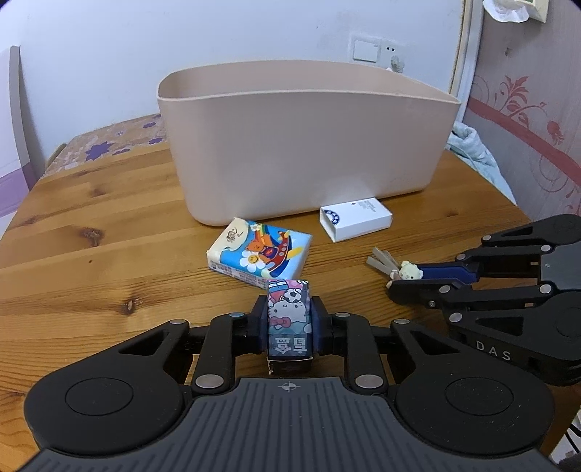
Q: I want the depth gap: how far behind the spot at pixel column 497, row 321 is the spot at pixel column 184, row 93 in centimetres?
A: 18.8 centimetres.
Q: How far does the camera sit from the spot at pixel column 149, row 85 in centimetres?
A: 45.4 centimetres.
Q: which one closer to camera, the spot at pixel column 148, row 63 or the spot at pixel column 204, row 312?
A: The spot at pixel column 204, row 312.
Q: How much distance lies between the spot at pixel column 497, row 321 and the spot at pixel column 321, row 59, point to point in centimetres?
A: 62.9 centimetres.
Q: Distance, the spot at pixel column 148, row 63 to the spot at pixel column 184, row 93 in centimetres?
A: 28.4 centimetres.
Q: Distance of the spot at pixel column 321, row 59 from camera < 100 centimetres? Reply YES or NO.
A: YES.
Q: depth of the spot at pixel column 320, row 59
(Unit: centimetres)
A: 52.8 centimetres.
